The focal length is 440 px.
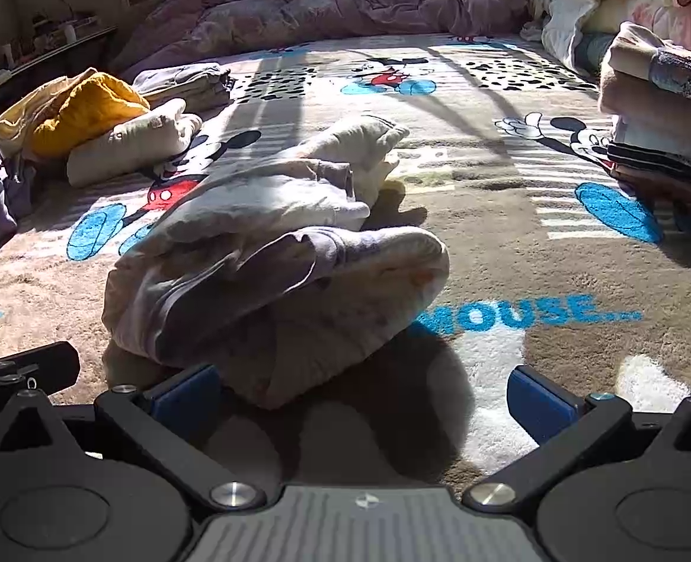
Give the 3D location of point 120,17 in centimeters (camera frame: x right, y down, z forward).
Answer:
(-107.0, -121.1, 159.7)

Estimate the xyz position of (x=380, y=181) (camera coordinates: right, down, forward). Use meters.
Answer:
(0.037, -0.105, 0.457)

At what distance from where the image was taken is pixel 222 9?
1.372 meters

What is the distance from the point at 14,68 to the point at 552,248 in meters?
2.026

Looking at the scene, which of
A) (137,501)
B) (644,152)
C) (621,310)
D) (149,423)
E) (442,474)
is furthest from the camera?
(644,152)

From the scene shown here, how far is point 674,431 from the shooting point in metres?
0.064

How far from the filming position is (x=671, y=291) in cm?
30.4

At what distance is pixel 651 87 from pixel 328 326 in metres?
0.415

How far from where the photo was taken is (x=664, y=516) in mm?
43

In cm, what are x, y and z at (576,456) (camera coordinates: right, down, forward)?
(3.9, 3.1, 6.4)

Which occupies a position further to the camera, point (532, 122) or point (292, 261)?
point (532, 122)

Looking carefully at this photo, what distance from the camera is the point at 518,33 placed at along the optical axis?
1226mm

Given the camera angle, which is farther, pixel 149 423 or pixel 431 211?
pixel 431 211

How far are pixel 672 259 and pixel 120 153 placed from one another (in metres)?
0.721

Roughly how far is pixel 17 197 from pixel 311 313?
0.577 metres

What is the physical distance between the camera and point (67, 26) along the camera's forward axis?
4.570 ft

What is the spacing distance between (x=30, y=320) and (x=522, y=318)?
453mm

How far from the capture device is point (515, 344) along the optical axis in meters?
0.295

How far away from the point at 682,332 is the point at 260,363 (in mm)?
322

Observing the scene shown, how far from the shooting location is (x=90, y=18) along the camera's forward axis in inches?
59.99

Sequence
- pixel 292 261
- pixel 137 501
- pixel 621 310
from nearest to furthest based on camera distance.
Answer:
pixel 137 501 → pixel 292 261 → pixel 621 310

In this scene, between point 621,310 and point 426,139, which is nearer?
point 621,310

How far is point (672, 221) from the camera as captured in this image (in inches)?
14.92
